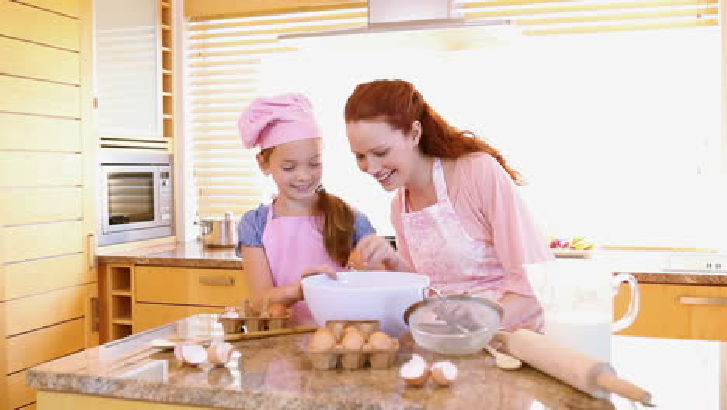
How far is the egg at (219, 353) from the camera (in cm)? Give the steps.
Edge pixels: (207, 349), (234, 349)
True span ≈ 4.3 cm
Span in the image = 234 - 207 = 27 px
Focal length ≈ 790 px
Depth = focal length · true span / span in the image = 790 · 4.3 / 27 = 125.8 cm
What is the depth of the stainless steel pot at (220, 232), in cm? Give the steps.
Edge pixels: (200, 230), (236, 230)
True span ≈ 16.4 cm
Span in the image = 236 - 200 = 36 px
Depth = focal length · true span / span in the image = 790 · 16.4 / 36 = 359.9 cm
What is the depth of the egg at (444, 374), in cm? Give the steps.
Edge pixels: (429, 372), (458, 372)
True span ≈ 4.1 cm
Span in the image = 458 - 429 = 29 px
Depth = focal length · true span / span in the image = 790 · 4.1 / 29 = 111.7 cm
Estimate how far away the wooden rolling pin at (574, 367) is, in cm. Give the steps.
Edge pixels: (496, 335), (653, 403)
True span ≈ 24.3 cm
Span in the image = √((653 - 496)² + (403 - 335)²) = 171 px
Depth = focal length · true span / span in the image = 790 · 24.3 / 171 = 112.3 cm
